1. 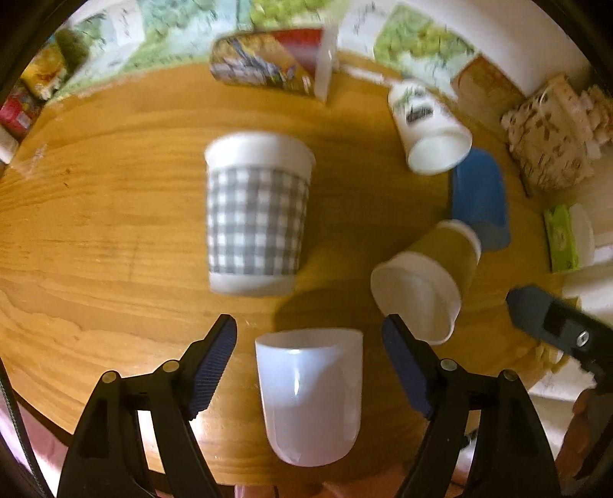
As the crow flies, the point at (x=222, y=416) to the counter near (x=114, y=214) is 197 mm.
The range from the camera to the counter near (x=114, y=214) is 156 mm.
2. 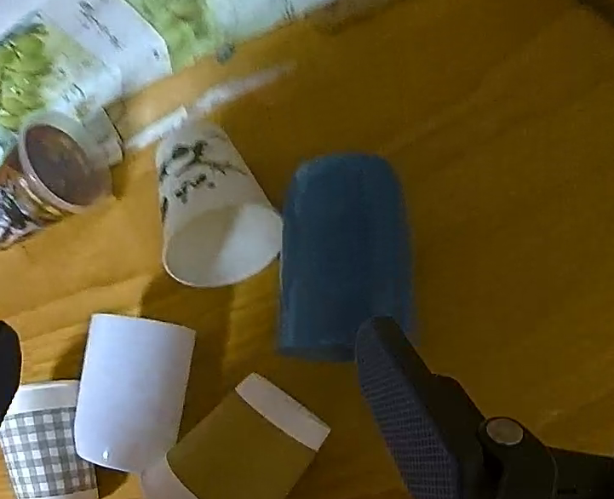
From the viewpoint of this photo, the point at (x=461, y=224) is 288 mm away.
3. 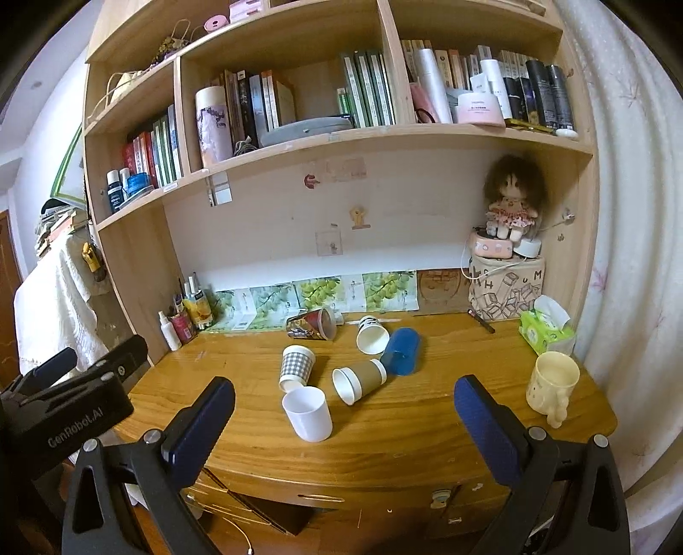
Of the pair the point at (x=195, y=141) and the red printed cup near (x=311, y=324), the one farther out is the red printed cup near (x=311, y=324).
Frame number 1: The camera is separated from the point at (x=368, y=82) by 234 mm.
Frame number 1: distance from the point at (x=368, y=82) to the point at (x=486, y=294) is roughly 303 mm
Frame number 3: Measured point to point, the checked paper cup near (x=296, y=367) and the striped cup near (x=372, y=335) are 185 mm apart.
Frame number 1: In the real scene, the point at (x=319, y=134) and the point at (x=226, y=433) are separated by 285 mm, point to point.
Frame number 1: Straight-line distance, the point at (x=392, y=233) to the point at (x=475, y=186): 100 mm.
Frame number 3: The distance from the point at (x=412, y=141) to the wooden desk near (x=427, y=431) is 644 mm.
